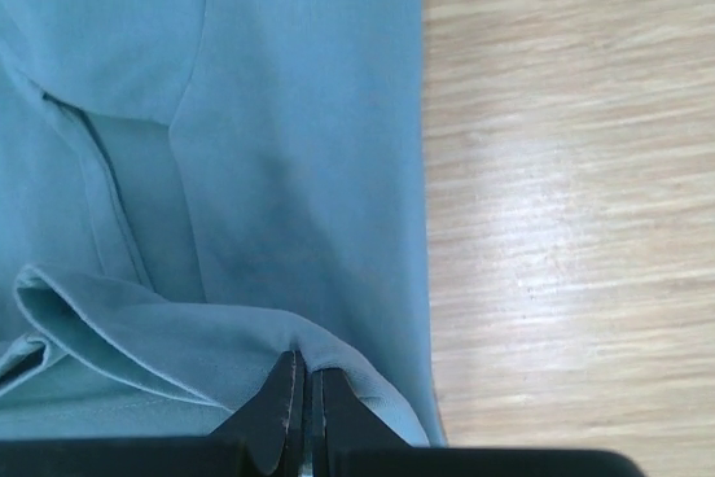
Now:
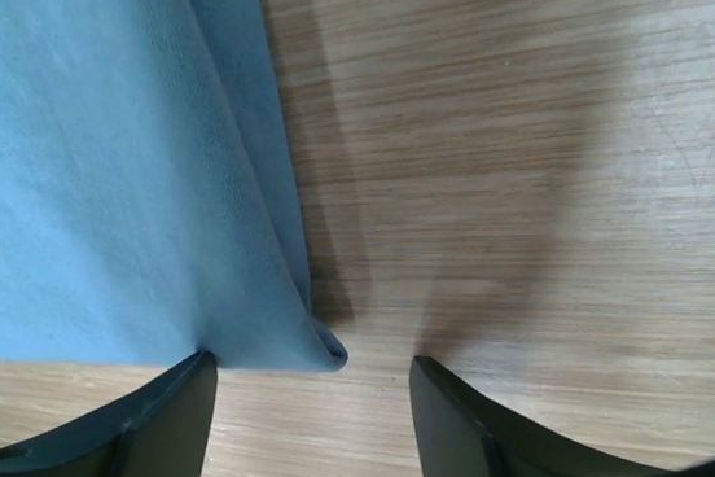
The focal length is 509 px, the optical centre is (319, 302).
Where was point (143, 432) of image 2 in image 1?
on the gripper
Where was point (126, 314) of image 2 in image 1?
hidden
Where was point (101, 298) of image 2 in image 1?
hidden
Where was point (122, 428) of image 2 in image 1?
on the gripper
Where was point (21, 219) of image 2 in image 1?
hidden
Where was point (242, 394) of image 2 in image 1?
out of view
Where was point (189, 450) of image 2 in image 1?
on the gripper
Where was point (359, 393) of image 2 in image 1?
hidden
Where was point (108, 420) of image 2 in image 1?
on the gripper
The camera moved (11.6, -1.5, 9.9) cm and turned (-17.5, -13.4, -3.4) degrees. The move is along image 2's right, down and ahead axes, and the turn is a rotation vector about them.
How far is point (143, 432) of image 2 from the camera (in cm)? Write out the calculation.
Match in image 1: it moves with the camera, so can't triangulate
Depth by eye ~ 9.0 cm
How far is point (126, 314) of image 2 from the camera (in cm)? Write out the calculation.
Match in image 1: hidden, so can't triangulate
Depth by eye ~ 15.5 cm
